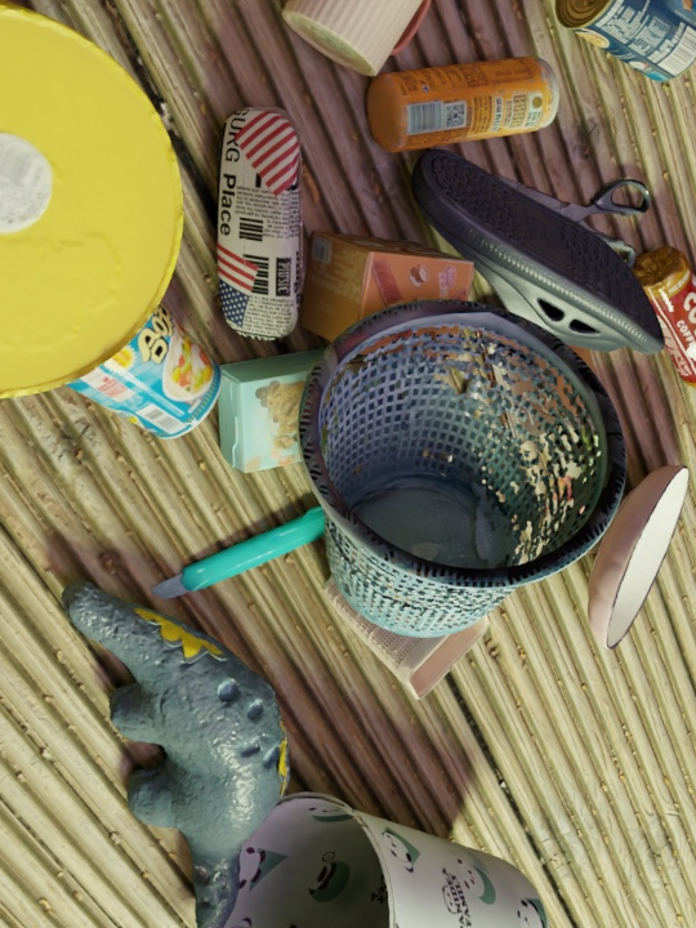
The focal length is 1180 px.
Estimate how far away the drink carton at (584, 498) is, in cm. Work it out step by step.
Opposite edges: (605, 399), (556, 571)
True size: about 16.8 cm
Size in the image = sqrt((605 - 556)^2 + (571 - 399)^2) = 179 px
Distance from the camera = focal length * true size / size in the image = 1180 * 16.8 / 179 = 110.7 cm
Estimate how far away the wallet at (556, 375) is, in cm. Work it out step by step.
Opposite edges: (489, 336), (600, 417)
True size: about 12.3 cm
Size in the image = sqrt((600 - 489)^2 + (417 - 336)^2) = 137 px
Distance from the camera = focal length * true size / size in the image = 1180 * 12.3 / 137 = 105.9 cm
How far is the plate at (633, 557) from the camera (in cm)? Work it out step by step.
Opposite edges: (677, 465), (598, 641)
True size: about 18.7 cm
Size in the image = sqrt((677 - 598)^2 + (641 - 465)^2) = 193 px
Distance from the camera = focal length * true size / size in the image = 1180 * 18.7 / 193 = 114.3 cm
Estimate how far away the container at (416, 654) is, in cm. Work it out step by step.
Opposite edges: (324, 589), (487, 629)
True size: about 14.1 cm
Size in the image = sqrt((487 - 324)^2 + (629 - 589)^2) = 168 px
Distance from the camera = focal length * true size / size in the image = 1180 * 14.1 / 168 = 99.0 cm
